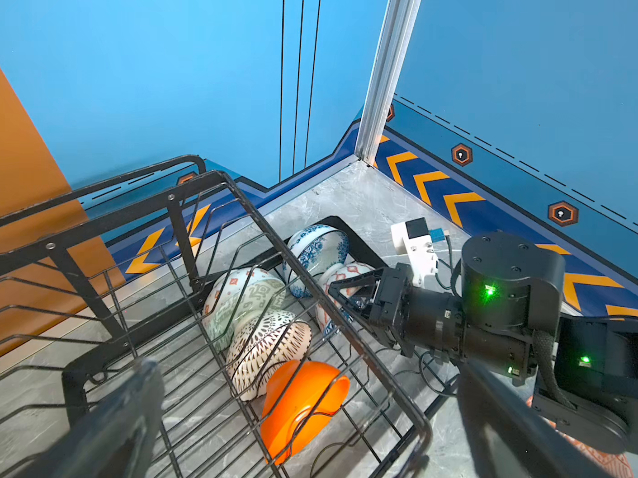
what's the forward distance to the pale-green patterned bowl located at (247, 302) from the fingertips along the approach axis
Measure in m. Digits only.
0.218
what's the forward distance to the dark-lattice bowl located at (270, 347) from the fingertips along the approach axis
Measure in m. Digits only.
0.181
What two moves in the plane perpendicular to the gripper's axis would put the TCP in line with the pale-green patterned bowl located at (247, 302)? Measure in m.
0.075 to the left and 0.174 down
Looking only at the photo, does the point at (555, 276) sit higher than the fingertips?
Yep
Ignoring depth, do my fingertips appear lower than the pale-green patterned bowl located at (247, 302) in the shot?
Yep
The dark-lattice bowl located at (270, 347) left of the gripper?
Yep
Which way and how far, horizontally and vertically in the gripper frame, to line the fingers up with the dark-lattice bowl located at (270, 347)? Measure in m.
0.046 to the left and 0.203 down
